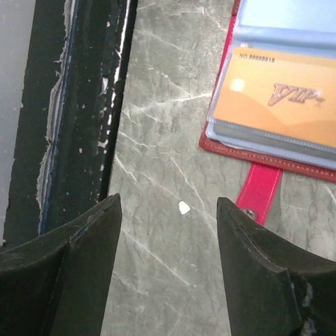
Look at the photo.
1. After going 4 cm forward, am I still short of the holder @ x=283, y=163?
Yes
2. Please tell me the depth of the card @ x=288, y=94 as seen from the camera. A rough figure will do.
Around 20 cm
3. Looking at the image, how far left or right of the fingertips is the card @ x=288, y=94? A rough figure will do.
Right: 8 cm
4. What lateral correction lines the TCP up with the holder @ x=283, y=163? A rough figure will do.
Right: 8 cm
